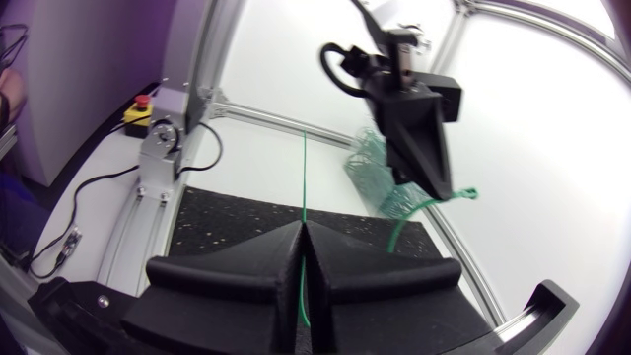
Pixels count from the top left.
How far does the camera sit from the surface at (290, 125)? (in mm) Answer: 718 millimetres.
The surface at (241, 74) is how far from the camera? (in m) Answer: 0.619 metres.
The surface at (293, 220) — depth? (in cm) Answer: 39.6 centimetres.
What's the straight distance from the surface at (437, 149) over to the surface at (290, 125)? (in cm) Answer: 60.4 centimetres.
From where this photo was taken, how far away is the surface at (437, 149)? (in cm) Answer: 14.4 centimetres.
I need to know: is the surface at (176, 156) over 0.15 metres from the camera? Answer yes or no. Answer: Yes.
